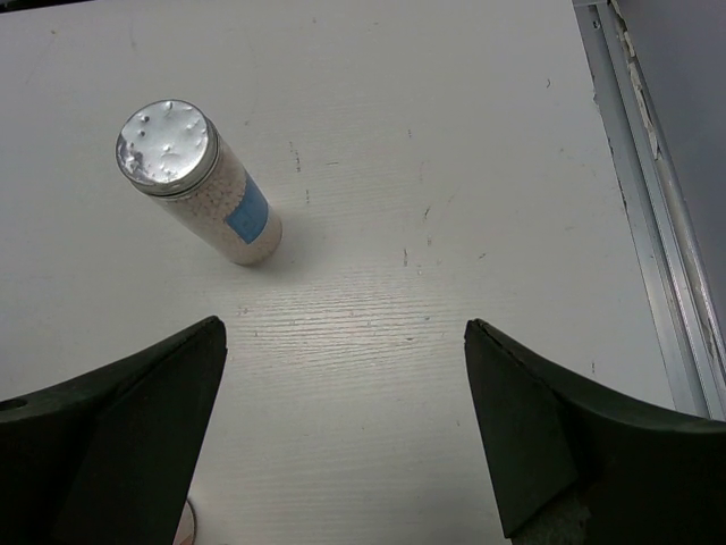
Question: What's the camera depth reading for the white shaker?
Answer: 25.5 cm

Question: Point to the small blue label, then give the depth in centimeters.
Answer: (247, 211), 31.5 cm

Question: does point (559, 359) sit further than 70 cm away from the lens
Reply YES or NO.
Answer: NO

